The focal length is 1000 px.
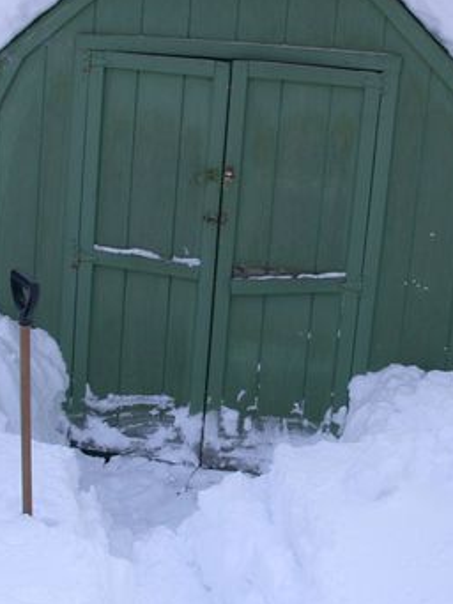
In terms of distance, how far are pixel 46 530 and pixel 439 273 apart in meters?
2.70

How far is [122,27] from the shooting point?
5.40 m

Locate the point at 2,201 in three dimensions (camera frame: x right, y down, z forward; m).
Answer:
(-1.28, -0.58, 5.74)

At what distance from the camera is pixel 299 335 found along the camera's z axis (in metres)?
5.60

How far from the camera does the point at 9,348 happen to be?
5.62m

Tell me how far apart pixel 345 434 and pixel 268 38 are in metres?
2.15

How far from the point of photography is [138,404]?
5.74 meters

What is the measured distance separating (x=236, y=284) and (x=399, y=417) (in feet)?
3.80

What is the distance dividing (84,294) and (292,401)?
4.36 feet

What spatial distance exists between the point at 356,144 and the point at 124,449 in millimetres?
2161

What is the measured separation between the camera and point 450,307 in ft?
18.3

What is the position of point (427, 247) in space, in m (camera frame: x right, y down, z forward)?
(1.11, -0.30, 5.51)

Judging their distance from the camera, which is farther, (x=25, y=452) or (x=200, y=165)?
(x=200, y=165)

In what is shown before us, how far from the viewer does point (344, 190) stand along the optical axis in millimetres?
5439

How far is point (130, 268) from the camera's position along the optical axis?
560cm

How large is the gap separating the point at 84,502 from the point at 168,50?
2404 millimetres

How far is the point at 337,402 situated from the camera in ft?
18.4

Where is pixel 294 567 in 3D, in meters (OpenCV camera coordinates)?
(0.27, 1.06, 3.95)

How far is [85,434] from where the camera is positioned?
5.77 m

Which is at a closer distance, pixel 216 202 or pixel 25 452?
pixel 25 452
